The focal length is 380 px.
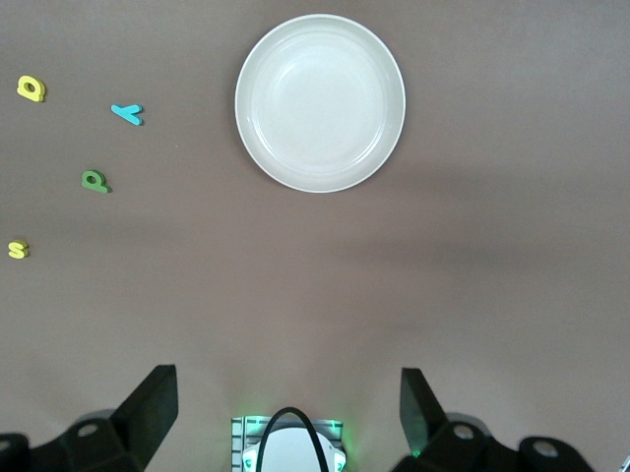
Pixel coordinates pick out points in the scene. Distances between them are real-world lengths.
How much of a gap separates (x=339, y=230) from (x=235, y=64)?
245mm

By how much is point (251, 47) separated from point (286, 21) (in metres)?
0.06

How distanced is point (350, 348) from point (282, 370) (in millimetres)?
119

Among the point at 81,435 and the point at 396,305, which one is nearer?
the point at 81,435

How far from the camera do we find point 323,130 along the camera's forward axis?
0.47 m

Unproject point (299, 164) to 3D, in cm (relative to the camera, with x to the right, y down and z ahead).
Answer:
(-2.2, -9.2, 48.3)

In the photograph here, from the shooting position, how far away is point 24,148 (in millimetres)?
471

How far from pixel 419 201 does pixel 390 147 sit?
3.64 inches

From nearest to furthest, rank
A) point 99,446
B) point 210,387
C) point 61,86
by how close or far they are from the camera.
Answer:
1. point 99,446
2. point 61,86
3. point 210,387

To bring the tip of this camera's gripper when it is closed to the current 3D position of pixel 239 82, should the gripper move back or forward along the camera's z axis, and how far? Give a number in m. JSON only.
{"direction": "forward", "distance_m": 0.261}

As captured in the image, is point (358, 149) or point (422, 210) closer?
point (358, 149)

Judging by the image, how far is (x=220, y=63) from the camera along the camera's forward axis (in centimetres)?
44.0

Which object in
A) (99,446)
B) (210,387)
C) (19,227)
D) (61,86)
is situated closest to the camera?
(99,446)

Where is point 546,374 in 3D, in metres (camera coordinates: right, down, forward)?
(0.390, 0.233, 0.642)

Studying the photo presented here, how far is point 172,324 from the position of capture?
582 millimetres

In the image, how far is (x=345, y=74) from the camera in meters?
0.45

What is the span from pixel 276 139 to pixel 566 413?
699mm

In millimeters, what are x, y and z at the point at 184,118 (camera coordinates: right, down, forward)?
(-162, -146, 463)

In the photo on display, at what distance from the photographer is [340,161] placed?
483mm

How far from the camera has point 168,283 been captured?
1.815ft

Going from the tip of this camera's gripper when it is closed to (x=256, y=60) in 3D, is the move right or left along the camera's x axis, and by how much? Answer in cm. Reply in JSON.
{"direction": "left", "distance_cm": 5.8}

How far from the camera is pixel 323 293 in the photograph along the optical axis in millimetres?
566

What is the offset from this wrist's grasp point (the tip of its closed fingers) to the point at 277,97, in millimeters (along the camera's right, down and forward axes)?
(-37, -226, 288)

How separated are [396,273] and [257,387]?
30.5cm

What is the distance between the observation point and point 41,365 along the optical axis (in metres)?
0.60

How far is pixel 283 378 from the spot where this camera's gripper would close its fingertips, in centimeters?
50.0

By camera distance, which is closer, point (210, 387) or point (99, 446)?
point (99, 446)
